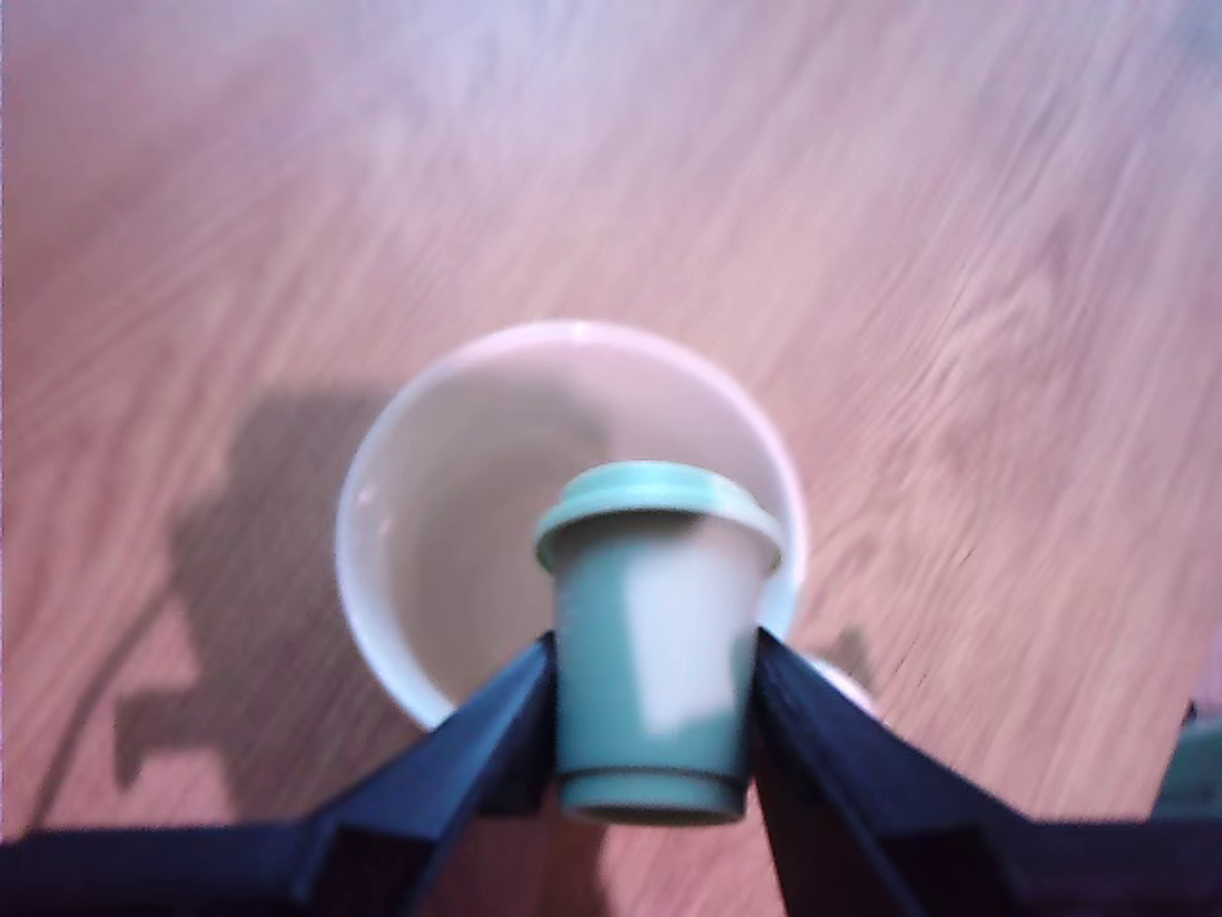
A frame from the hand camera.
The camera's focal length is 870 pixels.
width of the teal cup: 1.0 inches
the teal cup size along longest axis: 1.8 inches
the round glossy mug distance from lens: 6.0 inches
